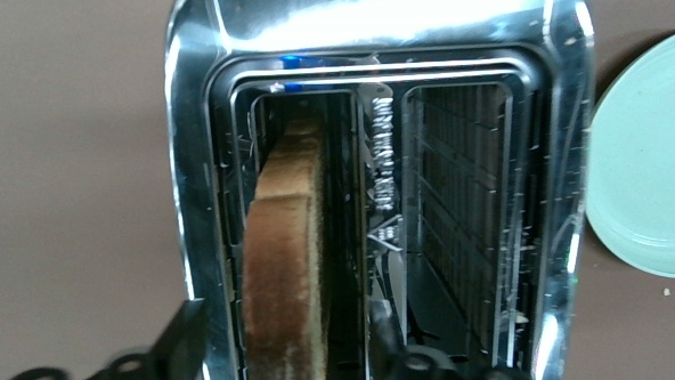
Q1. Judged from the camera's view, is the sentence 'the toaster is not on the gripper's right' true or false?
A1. false

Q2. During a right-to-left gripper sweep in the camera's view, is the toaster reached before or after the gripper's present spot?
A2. before

